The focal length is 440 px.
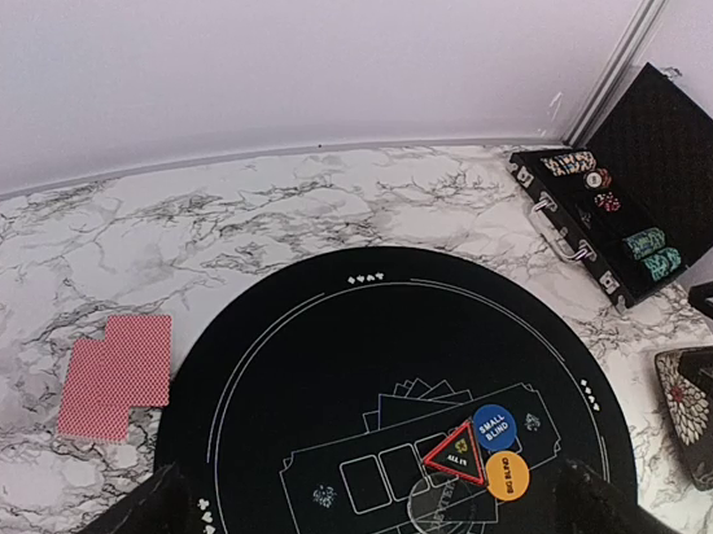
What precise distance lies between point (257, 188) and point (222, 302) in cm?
16.7

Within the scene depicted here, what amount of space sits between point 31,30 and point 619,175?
0.880 metres

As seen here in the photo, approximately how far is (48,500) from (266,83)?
1.646 feet

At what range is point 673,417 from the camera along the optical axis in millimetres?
419

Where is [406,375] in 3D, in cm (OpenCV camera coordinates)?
(4.7, 10.3, 40.8)

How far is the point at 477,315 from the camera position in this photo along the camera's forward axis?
469 millimetres

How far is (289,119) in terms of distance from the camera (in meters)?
0.563

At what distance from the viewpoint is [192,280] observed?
0.423 meters

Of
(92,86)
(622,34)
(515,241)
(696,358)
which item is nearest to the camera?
(696,358)

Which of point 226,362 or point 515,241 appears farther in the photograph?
point 515,241

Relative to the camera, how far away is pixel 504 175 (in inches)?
25.66

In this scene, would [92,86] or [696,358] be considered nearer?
[696,358]

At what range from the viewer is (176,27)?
1.304 feet

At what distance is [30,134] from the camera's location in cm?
40.8

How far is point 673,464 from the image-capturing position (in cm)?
39.4

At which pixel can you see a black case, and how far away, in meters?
[631,208], 0.646 meters

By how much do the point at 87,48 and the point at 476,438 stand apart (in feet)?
1.836

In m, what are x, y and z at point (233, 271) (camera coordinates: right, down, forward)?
(-0.126, 0.005, 0.441)
